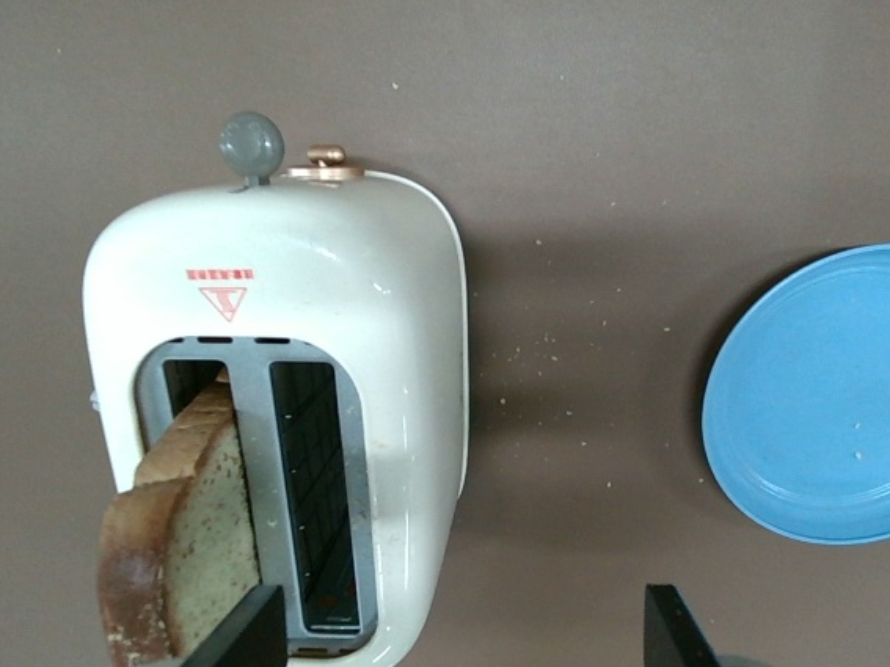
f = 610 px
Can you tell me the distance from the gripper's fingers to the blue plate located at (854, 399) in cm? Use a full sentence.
The distance from the fingertips to the blue plate is 32.8 centimetres.

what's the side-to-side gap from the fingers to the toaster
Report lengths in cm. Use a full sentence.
The off-center distance of the toaster from the gripper centerline is 5.9 centimetres left.

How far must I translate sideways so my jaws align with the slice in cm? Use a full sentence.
The side offset from the fingertips to the slice works out to 9.6 centimetres left.

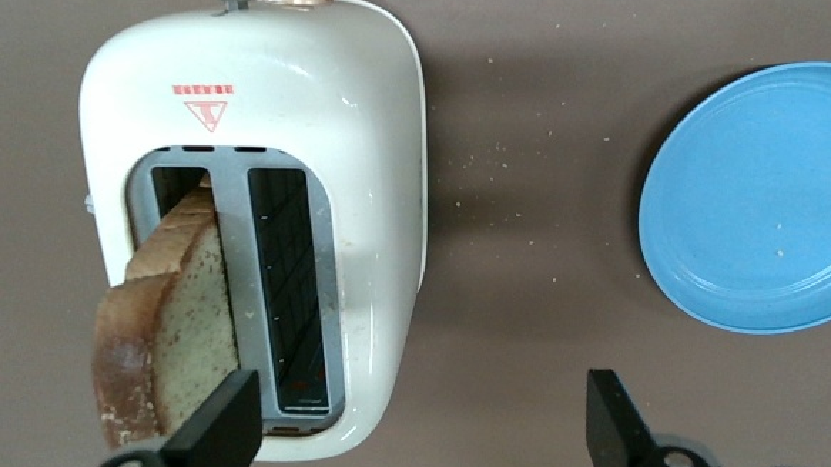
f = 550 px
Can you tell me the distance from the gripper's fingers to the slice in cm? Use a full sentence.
The distance from the fingertips to the slice is 10.0 centimetres.

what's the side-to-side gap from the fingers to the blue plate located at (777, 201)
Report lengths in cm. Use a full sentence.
The off-center distance of the blue plate from the gripper centerline is 23.5 centimetres right.

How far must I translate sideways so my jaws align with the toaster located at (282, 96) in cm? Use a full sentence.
The side offset from the fingertips to the toaster works out to 5.9 centimetres left.

